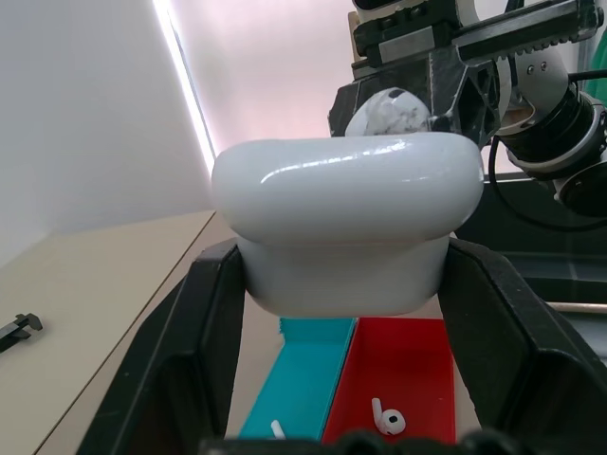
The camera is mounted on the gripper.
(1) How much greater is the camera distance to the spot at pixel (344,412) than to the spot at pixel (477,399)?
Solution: 0.176 m
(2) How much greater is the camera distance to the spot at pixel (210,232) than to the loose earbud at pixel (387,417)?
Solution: 0.393 m
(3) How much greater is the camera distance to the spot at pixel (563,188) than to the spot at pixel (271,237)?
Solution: 0.209 m
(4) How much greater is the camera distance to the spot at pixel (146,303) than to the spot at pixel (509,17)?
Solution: 0.342 m
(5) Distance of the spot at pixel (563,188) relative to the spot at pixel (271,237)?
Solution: 0.296 m
